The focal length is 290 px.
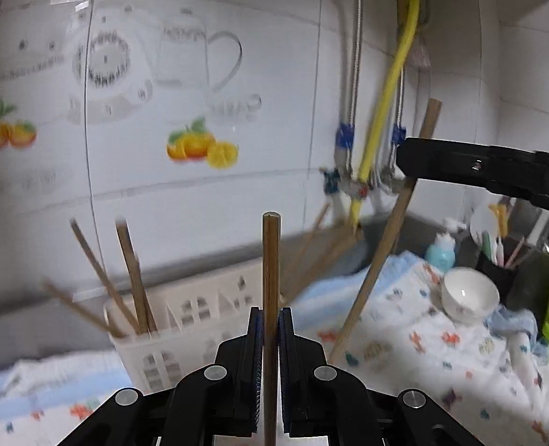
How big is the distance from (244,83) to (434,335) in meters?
0.492

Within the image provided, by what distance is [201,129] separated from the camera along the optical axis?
1.123 feet

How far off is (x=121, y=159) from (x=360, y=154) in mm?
413

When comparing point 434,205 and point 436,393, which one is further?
point 434,205

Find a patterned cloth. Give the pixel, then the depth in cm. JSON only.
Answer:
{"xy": [433, 338], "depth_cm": 40.7}

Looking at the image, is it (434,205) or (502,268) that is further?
(434,205)

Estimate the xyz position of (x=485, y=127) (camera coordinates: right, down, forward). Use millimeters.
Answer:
(472, -224, 495)

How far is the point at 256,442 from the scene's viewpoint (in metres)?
0.245

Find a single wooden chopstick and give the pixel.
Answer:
[270, 268]

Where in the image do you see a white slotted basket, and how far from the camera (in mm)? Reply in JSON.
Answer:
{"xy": [184, 329], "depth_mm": 229}

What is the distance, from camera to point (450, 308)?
44.3cm

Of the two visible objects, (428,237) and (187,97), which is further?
(428,237)

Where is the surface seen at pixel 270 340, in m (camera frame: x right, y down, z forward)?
(-0.002, 0.047, 0.111)

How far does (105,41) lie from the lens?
232 millimetres

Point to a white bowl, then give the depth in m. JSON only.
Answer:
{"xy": [470, 294], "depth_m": 0.474}

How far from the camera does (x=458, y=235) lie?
529 mm

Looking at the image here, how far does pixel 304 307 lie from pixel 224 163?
273 millimetres

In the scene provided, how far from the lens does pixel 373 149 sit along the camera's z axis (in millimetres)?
503

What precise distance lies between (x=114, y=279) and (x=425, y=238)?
63.0 centimetres

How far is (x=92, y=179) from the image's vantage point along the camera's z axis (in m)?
0.282

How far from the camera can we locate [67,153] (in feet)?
0.832
